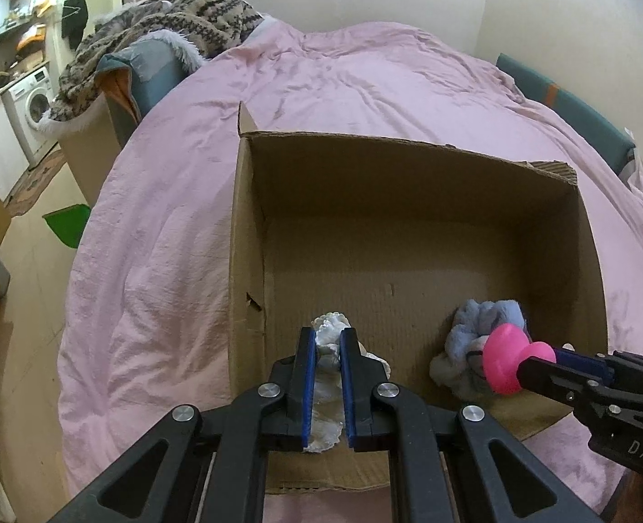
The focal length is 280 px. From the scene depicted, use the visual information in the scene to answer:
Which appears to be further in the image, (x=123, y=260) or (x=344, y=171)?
(x=123, y=260)

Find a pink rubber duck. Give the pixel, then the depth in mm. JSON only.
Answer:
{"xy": [508, 359], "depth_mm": 132}

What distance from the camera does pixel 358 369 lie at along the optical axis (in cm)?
9.1

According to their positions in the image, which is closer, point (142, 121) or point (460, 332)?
point (460, 332)

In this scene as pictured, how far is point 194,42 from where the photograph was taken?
0.416 m

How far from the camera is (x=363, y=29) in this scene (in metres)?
1.005

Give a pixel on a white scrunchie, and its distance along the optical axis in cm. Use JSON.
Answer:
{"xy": [328, 334], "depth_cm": 12.4}

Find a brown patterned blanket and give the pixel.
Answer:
(185, 28)

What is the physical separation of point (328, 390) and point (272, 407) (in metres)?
0.045

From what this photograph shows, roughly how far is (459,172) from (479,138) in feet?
1.643

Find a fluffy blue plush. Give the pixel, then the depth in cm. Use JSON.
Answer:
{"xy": [486, 339], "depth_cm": 17.2}

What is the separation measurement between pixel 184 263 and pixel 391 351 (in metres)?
0.207

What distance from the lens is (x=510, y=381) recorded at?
12.9 centimetres

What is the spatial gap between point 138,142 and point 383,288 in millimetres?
366

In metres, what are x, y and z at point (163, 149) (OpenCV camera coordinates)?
(-0.214, -0.151, 0.313)

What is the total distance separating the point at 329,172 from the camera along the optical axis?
0.578 ft

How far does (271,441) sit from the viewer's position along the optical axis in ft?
0.214

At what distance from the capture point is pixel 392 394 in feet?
0.247

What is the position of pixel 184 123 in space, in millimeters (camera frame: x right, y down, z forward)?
(-206, -206, 348)

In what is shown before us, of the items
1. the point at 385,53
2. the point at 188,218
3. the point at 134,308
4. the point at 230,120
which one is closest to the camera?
the point at 134,308

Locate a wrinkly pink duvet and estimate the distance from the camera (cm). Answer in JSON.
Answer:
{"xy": [331, 74], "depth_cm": 77.1}

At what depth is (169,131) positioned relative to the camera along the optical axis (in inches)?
12.94
